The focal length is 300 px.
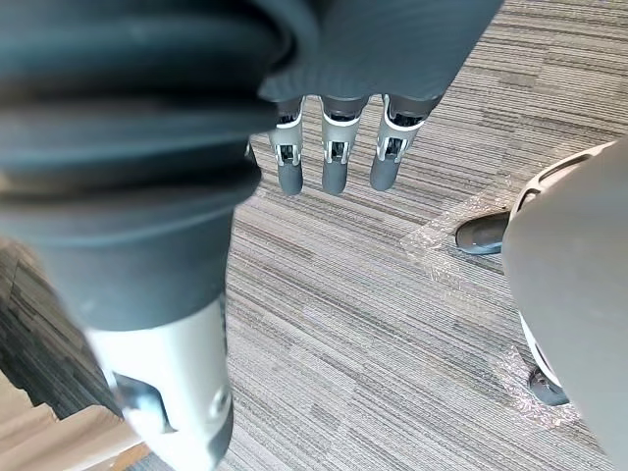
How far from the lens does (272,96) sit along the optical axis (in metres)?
0.078

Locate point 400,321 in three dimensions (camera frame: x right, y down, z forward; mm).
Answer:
(181, 142, 567)

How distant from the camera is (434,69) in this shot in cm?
7.0

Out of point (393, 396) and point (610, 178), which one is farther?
point (393, 396)

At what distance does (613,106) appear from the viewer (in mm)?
435

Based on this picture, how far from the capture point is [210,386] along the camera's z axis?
0.065 m

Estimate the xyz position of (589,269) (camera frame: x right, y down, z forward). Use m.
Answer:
(0.115, 0.009, 0.119)

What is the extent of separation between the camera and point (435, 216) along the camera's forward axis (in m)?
0.544

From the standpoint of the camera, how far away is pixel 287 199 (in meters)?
0.669

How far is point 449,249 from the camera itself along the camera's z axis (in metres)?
0.536

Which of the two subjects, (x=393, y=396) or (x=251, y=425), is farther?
(x=251, y=425)

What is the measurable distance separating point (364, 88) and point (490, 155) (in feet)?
1.759

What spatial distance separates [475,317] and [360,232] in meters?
0.256

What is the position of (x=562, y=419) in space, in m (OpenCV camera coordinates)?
(0.419, 0.282, 0.475)

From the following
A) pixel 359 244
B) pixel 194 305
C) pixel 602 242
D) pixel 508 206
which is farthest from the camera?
pixel 359 244

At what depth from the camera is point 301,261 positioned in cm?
64.9

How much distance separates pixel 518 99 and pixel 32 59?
24.88 inches

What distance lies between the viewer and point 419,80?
7.3 centimetres

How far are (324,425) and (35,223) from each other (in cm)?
68.6

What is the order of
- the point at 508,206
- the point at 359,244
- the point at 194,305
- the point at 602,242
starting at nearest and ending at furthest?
the point at 194,305 < the point at 602,242 < the point at 508,206 < the point at 359,244

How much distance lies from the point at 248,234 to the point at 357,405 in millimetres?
437

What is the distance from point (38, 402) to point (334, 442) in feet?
3.311
